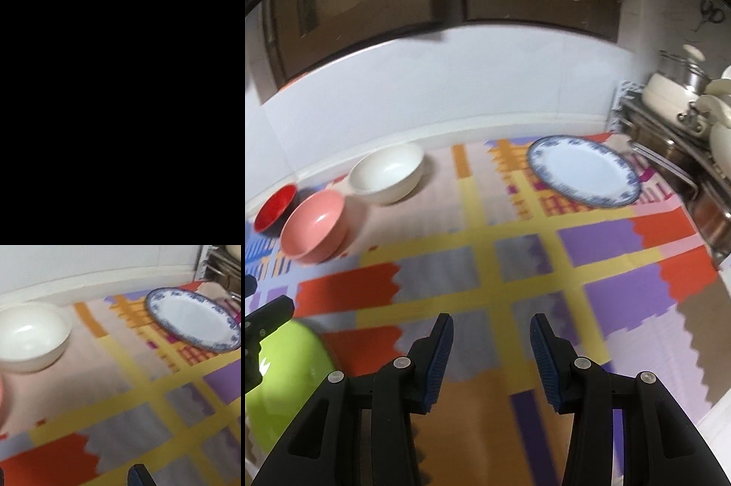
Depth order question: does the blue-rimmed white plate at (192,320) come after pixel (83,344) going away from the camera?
yes

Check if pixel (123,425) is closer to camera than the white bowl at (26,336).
yes

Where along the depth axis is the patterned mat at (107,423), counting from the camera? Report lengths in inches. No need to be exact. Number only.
11

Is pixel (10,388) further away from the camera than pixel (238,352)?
no

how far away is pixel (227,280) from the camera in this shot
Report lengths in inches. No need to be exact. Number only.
19

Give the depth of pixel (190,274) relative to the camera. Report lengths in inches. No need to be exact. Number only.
22

